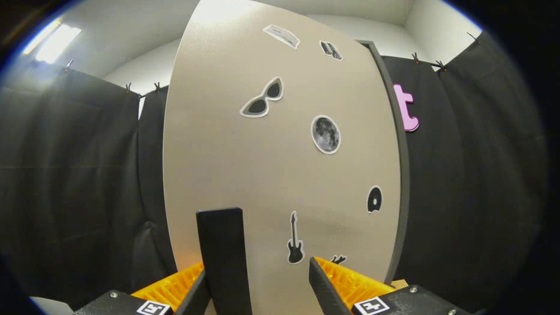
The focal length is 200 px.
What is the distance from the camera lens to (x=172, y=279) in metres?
0.086

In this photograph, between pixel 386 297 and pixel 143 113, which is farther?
pixel 143 113

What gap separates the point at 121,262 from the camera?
0.623m

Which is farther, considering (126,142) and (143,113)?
(143,113)

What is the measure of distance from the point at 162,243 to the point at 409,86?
1.646 meters

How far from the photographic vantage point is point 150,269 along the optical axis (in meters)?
0.738

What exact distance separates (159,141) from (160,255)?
2.513ft

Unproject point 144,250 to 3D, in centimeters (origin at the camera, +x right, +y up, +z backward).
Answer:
(-74.5, -56.6, -76.7)

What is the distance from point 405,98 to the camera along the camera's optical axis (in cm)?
77.7

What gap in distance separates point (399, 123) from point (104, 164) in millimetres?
1224

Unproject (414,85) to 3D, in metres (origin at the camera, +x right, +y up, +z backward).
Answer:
(0.701, 0.453, -0.780)

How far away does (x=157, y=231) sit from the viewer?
0.862 metres

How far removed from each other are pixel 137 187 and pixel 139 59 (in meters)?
1.679

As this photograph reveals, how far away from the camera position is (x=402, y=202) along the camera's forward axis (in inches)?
11.34

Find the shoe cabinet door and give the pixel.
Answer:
(283, 184)

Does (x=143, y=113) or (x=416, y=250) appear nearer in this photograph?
(x=416, y=250)

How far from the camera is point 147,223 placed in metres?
0.856

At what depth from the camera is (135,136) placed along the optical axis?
38.06 inches
